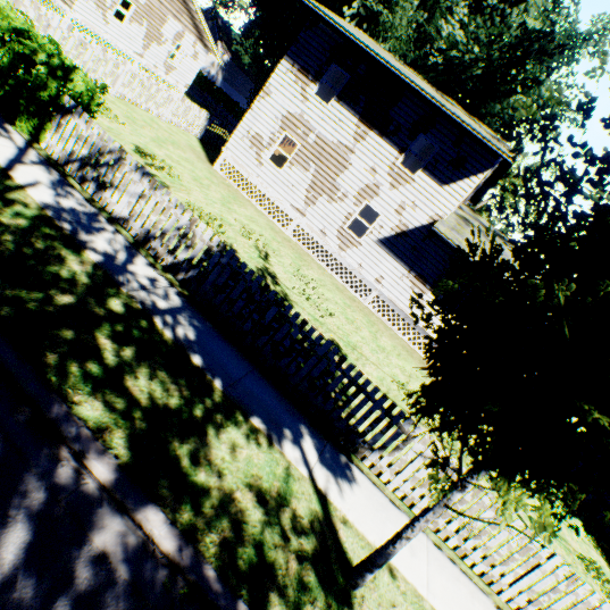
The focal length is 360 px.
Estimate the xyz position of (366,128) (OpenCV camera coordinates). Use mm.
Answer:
(2686, -7660, 15431)

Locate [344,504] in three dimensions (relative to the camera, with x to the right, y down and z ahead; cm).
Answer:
(59, 291, 536)

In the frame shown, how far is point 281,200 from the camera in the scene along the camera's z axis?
55.8 ft

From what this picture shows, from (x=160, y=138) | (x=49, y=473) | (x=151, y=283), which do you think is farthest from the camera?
(x=160, y=138)

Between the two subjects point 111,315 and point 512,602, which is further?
point 512,602

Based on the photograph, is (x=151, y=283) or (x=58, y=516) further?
(x=151, y=283)

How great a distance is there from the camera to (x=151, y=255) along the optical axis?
24.9ft

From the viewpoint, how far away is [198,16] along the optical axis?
86.2ft

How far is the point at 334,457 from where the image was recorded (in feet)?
20.0

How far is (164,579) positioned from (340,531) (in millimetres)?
2390

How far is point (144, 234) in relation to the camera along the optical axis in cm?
746

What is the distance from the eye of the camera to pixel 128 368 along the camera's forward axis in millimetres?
4775

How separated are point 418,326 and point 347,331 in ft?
17.5

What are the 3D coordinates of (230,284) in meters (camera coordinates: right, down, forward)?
(-1.40, -0.40, 6.98)

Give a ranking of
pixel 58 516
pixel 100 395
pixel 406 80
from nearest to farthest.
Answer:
pixel 58 516
pixel 100 395
pixel 406 80

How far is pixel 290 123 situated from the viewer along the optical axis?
1650 cm

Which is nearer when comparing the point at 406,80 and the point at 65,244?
the point at 65,244

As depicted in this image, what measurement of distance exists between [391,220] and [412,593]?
524 inches

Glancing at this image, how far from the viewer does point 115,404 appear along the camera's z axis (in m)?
4.25

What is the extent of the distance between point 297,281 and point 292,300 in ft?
6.34

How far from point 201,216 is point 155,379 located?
7.56 m

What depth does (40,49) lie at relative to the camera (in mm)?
7498

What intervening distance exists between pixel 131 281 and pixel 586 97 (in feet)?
20.8
